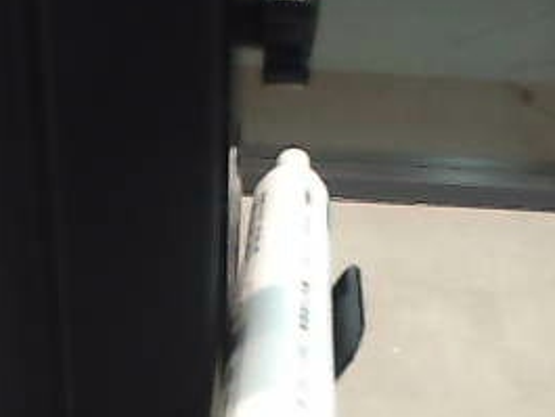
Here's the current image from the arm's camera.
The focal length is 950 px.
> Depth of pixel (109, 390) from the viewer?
13 cm from the camera.
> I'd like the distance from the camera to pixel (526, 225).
I'd say 186 cm.
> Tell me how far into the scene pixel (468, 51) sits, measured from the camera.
I'd say 173 cm.
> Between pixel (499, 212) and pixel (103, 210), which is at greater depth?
It would be pixel (499, 212).
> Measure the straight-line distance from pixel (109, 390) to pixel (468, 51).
Roughly 167 cm in a straight line.
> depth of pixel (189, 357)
13 cm from the camera.
